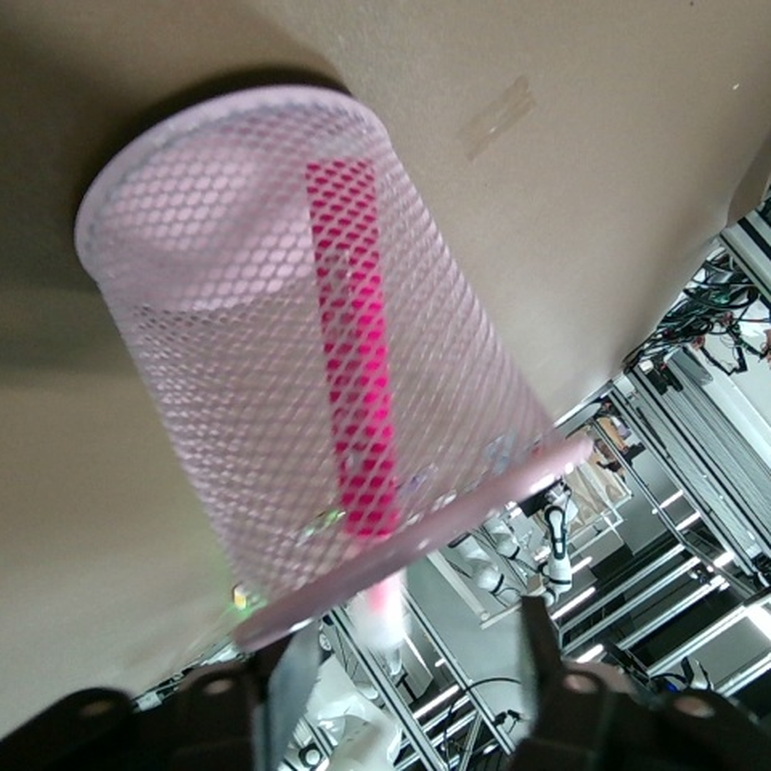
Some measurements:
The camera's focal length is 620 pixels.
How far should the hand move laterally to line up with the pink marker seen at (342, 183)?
0.6 inches to the left
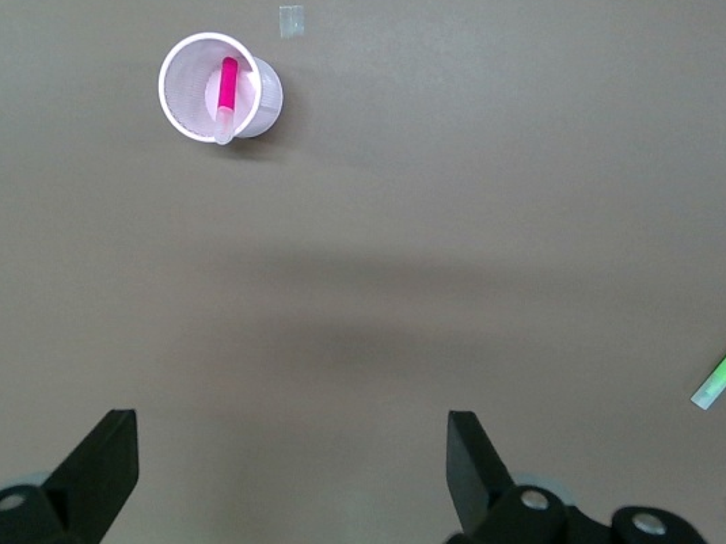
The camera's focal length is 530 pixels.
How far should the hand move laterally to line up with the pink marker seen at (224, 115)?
3.0 inches to the left
